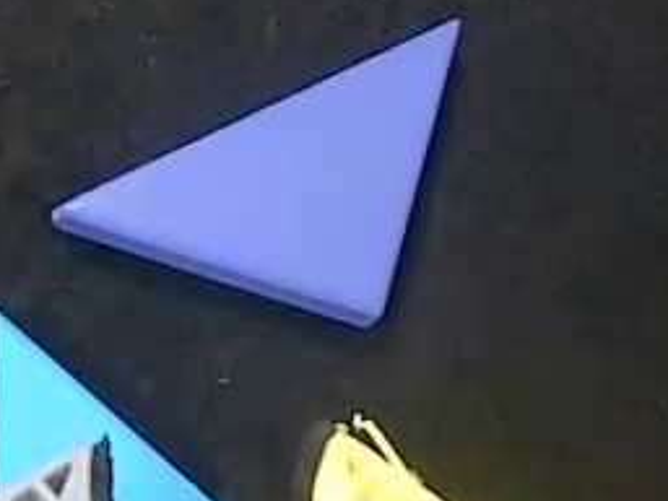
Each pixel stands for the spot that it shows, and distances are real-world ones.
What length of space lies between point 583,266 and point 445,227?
0.021 meters

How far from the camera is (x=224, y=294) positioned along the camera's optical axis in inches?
6.62

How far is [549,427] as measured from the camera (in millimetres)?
174

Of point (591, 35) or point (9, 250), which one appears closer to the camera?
point (9, 250)

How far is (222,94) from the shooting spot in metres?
0.176

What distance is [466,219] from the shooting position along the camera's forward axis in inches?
7.06

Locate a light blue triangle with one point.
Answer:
[76,442]

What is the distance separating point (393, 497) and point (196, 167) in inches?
2.36

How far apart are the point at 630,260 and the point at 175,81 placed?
0.072 m

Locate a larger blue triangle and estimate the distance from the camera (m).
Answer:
(289, 185), 0.167 m

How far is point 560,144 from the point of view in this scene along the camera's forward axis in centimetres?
18.6

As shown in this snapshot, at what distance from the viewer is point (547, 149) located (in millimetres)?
185

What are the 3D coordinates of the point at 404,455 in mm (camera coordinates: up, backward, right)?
(-29, -168, 10)

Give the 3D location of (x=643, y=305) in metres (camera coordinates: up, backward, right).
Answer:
(-0.008, -0.182, 0.045)

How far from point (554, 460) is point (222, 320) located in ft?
0.167

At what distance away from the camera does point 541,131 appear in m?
0.186

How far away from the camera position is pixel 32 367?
0.152 metres

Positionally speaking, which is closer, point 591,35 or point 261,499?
point 261,499
